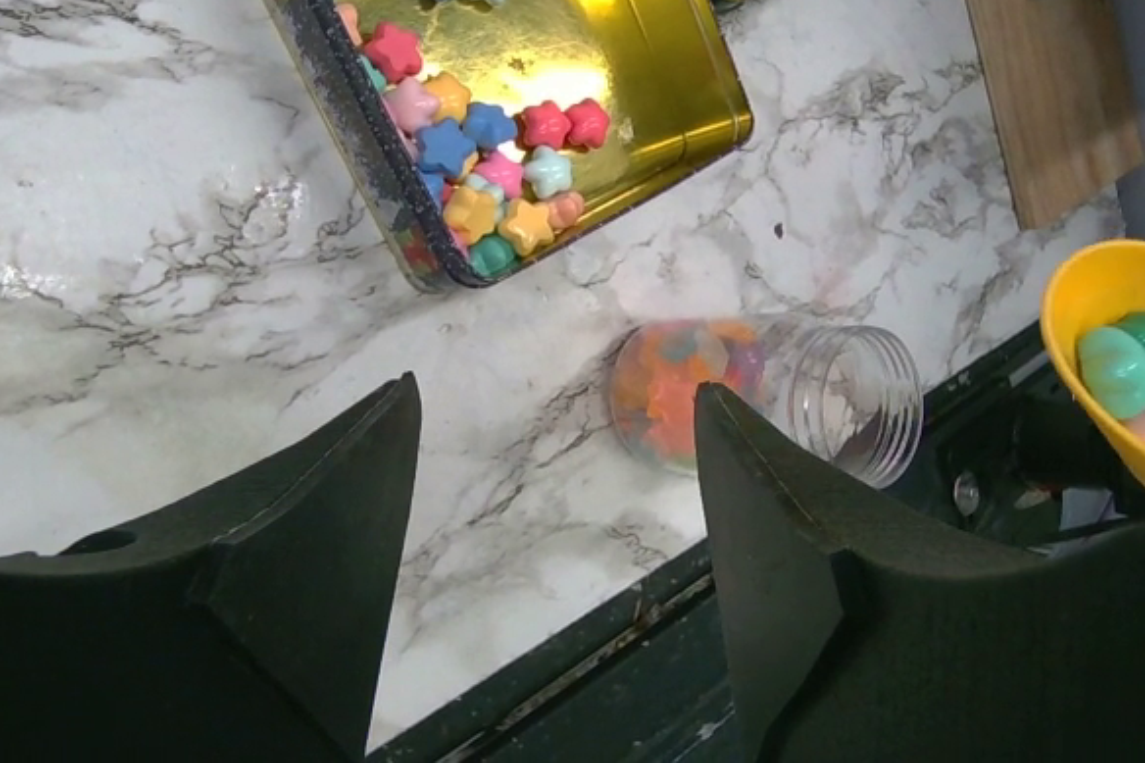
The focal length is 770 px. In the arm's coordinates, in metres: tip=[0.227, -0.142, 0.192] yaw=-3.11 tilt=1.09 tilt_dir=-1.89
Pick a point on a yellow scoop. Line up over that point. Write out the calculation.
Yellow scoop: pixel (1118, 277)
Where the gripper would land: (318, 394)
Offset right in the image ≈ 0.149 m
Offset up in the image ≈ 0.030 m
Image right, in the arm's axes = (cos(yaw), sin(yaw)) = (cos(-3.11), sin(-3.11)) = (-1.000, -0.032)
Image up, in the arm's axes = (-sin(yaw), cos(yaw)) = (0.032, -1.000)
Move = offset right × image right + offset up × image up = 0.149 × (-1.000, -0.032) + 0.030 × (0.032, -1.000) = (-0.148, -0.035) m
Goal = tip + move = (0.227, -0.142) + (-0.148, -0.035) = (0.079, -0.177) m
Length of the move = √((-0.148)² + (-0.035)²) = 0.152 m
Already lined up (within 0.02 m)? 0.152 ≥ 0.02, so no
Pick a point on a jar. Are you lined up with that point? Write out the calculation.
Jar: pixel (834, 385)
Where the gripper would land: (318, 394)
Offset right in the image ≈ 0.151 m
Offset up in the image ≈ 0.002 m
Image right, in the arm's axes = (cos(yaw), sin(yaw)) = (cos(-3.11), sin(-3.11)) = (-1.000, -0.032)
Image up, in the arm's axes = (-sin(yaw), cos(yaw)) = (0.032, -1.000)
Move = offset right × image right + offset up × image up = 0.151 × (-1.000, -0.032) + 0.002 × (0.032, -1.000) = (-0.151, -0.007) m
Goal = tip + move = (0.227, -0.142) + (-0.151, -0.007) = (0.076, -0.149) m
Length of the move = √((-0.151)² + (-0.007)²) = 0.151 m
Lined up (within 0.02 m)? 0.151 ≥ 0.02, so no
